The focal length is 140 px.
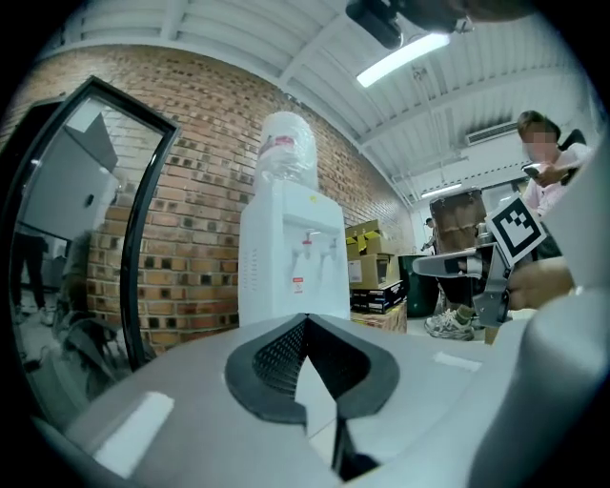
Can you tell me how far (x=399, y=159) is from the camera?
2824 millimetres

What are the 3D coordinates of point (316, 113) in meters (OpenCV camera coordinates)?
(0.163, -1.649, 1.455)

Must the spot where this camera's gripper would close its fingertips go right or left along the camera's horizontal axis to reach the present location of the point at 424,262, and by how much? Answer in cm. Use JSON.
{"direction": "right", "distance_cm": 16.6}

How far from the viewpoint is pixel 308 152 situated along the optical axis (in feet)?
1.672

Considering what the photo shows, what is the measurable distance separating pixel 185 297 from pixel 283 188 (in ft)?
1.886

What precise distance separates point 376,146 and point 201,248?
3.463m

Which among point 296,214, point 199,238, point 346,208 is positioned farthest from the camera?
point 346,208

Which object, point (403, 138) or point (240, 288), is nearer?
point (240, 288)

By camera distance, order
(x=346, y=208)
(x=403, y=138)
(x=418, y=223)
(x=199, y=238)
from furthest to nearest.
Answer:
(x=418, y=223), (x=403, y=138), (x=346, y=208), (x=199, y=238)

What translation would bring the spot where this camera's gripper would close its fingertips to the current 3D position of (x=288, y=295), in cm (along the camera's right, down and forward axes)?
(-4.8, 7.9, 23.8)

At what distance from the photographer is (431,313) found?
1.202 meters

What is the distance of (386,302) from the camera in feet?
2.633

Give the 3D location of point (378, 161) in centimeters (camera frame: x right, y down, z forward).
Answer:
(169.9, -186.5, 279.4)

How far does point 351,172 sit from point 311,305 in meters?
1.742

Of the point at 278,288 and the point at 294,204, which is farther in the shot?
the point at 294,204

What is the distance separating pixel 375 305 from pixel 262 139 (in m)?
1.110

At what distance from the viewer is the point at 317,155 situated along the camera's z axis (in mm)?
1242

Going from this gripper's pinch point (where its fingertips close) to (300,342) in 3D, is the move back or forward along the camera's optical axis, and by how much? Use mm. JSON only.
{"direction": "back", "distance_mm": 18}

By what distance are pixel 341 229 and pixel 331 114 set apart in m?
2.340

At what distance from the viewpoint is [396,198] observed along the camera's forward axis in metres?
3.224

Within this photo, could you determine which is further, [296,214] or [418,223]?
[418,223]

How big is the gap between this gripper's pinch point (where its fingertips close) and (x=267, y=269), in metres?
0.235

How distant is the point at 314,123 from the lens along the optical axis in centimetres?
133.9

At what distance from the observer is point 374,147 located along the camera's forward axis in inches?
99.55

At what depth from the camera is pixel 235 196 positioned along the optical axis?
684mm

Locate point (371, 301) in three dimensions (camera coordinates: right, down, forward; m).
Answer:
(0.439, 0.383, 0.853)

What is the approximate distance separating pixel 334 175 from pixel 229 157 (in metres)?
1.001
